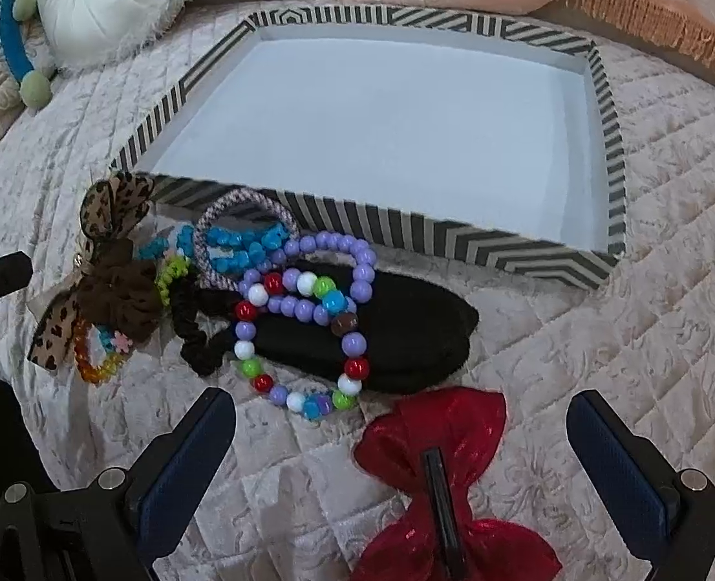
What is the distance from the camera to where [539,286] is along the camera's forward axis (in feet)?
0.632

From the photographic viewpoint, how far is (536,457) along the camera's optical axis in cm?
15.3

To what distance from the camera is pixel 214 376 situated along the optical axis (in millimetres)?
193

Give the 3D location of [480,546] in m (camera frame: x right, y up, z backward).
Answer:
(0.044, -0.097, -0.123)

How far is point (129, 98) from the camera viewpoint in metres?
0.359

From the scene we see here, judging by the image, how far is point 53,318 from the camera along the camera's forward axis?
19.9 cm

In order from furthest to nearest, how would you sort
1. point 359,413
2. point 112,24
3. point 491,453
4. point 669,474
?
point 112,24
point 359,413
point 491,453
point 669,474

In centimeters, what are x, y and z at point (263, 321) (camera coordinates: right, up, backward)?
(-4.3, -1.4, -17.9)

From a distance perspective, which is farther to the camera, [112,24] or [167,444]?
[112,24]

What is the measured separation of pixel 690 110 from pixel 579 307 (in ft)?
0.854

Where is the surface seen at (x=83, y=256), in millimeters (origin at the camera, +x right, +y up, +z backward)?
(-179, 20, -214)

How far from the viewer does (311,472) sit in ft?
0.541

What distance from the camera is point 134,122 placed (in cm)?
33.3

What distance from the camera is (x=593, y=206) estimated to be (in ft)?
0.672

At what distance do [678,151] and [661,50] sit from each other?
170mm

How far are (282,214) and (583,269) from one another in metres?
0.156

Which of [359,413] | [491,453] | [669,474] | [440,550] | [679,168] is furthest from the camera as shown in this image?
[679,168]

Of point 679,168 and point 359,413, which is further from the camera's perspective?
point 679,168

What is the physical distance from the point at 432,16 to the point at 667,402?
1.098ft

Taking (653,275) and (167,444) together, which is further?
(653,275)

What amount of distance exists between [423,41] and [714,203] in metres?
0.278

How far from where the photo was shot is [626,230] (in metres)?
0.158

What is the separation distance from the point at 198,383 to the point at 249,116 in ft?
0.679
